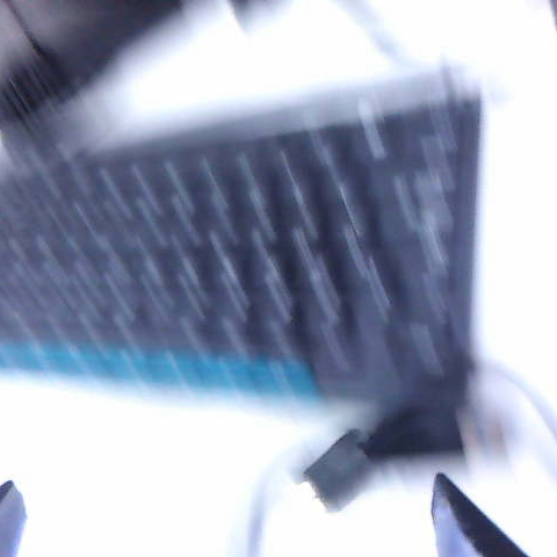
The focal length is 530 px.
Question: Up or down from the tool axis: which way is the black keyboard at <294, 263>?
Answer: down

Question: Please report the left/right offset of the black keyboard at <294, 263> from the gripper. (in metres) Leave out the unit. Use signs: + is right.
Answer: +0.012

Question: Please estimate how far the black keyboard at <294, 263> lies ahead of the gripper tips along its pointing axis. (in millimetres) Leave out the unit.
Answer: 114

